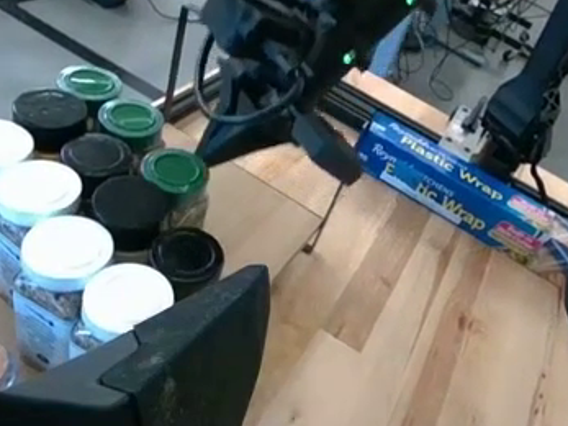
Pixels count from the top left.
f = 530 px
from the fingertips, is the black-topped jar at 95,154 under 8 inches away
Reply YES or NO.
Answer: NO
Is the green-topped jar at 128,117 positioned to the left or right of the gripper in this frame?
Answer: left
How far forward until the jaws are level with the black lid at 49,112?
Answer: around 10.0 inches
Estimate the camera's range to the green-topped jar at 128,117.
Answer: around 15.0 inches
Compute the lateral displacement of the black lid at 49,112 from the center of the fingertips.
Answer: 8.8 inches to the left
